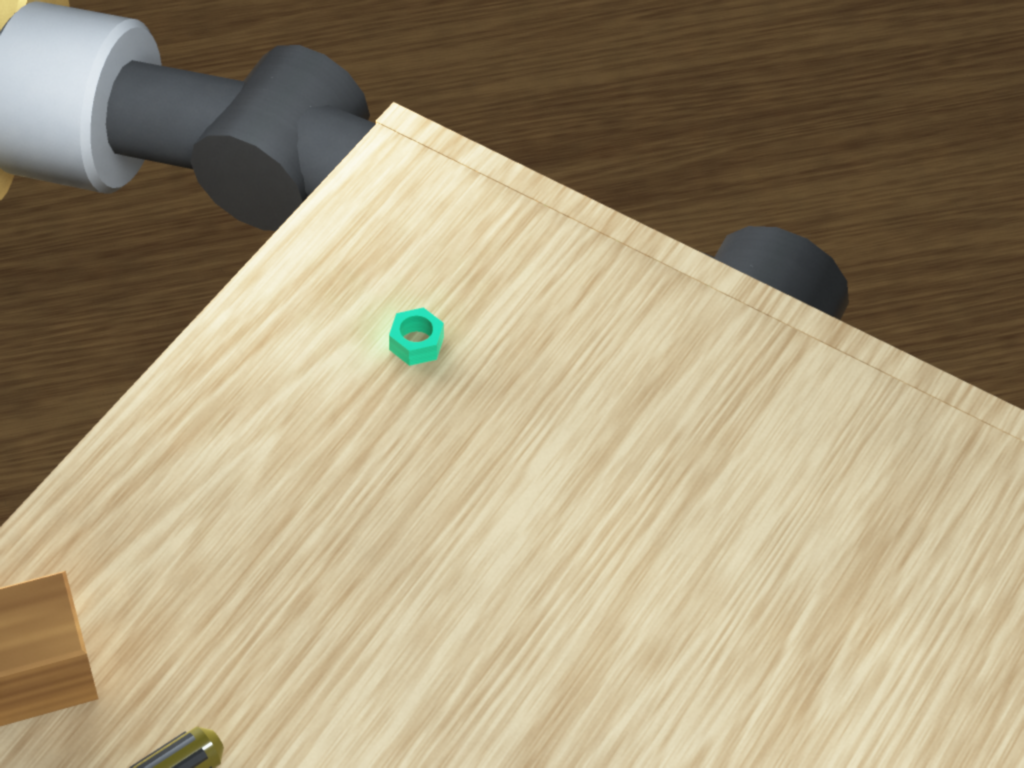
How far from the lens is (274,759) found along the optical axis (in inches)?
19.63

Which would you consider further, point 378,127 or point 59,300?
point 59,300

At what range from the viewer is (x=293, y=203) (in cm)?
88.6

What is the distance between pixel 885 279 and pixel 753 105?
31.1 centimetres

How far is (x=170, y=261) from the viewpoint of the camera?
255.8 centimetres

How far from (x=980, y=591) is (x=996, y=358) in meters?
2.025

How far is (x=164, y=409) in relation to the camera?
556mm

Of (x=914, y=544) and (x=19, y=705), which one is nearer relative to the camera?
(x=19, y=705)

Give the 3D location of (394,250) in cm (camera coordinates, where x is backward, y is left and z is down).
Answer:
(-59.0, 3.2, -3.6)

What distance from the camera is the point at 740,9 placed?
9.305 feet

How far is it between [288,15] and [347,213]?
2.263 m

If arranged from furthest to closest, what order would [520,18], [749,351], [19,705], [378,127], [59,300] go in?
[520,18] → [59,300] → [378,127] → [749,351] → [19,705]

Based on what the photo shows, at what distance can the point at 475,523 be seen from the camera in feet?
1.766

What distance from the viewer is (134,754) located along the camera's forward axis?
0.498m

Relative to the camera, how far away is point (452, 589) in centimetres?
52.7

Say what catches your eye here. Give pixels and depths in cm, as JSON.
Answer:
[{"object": "nut", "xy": [416, 324], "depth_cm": 57.1}]

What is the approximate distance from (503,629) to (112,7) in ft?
7.890

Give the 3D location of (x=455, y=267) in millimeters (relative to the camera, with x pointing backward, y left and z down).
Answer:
(-587, 15, -31)
